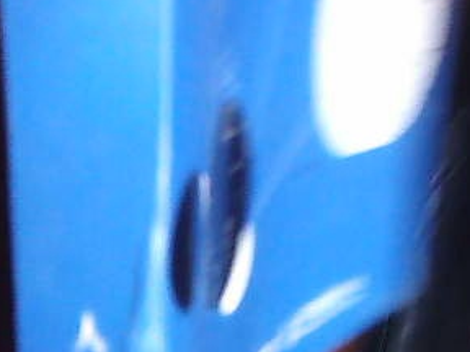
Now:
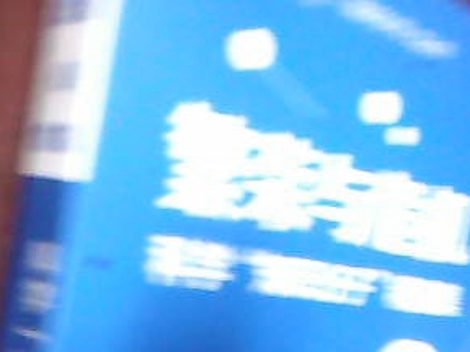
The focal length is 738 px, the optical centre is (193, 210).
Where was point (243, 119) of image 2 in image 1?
out of view
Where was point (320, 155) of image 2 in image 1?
out of view
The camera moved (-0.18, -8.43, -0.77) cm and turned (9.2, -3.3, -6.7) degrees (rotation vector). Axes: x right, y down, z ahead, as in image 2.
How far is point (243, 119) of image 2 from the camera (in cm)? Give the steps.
Same point in image 1: out of view, so can't triangulate
Depth by eye ≈ 13.8 cm
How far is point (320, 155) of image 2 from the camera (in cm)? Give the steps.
Same point in image 1: out of view, so can't triangulate
Depth by eye ≈ 15.4 cm
